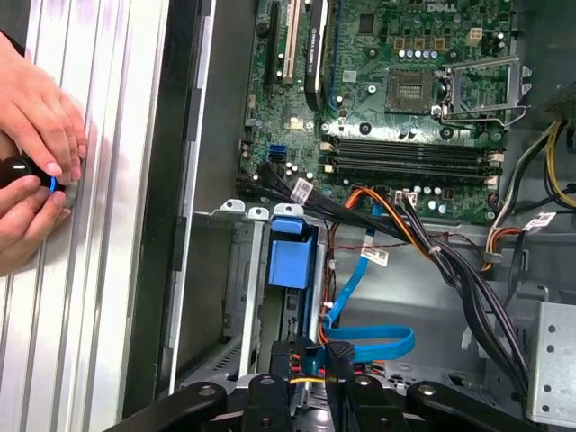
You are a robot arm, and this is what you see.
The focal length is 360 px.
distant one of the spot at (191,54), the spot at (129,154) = spot at (129,154)
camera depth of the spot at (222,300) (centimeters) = 35
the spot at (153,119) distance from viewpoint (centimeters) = 41
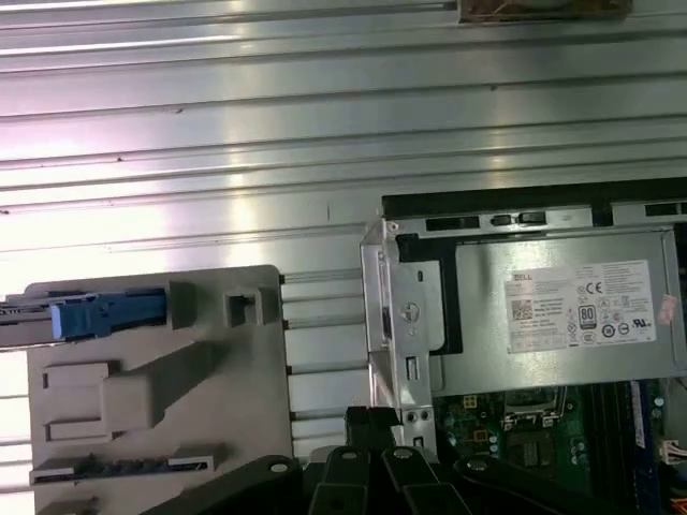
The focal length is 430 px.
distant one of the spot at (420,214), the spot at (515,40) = spot at (515,40)
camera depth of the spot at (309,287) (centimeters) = 37
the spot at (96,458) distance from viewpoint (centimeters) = 35
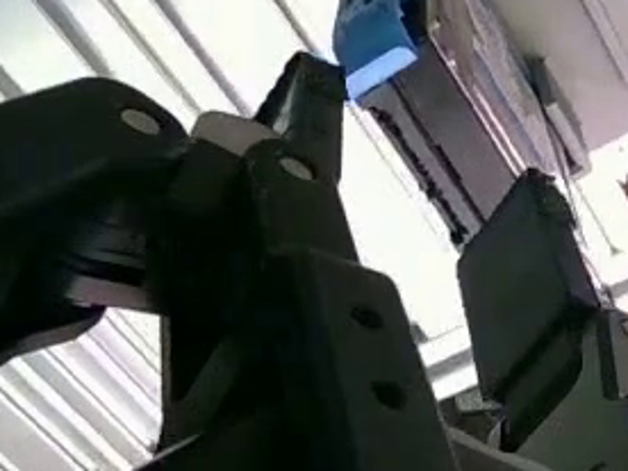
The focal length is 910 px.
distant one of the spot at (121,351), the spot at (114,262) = spot at (121,351)
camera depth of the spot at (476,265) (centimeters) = 15
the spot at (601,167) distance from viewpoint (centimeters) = 38
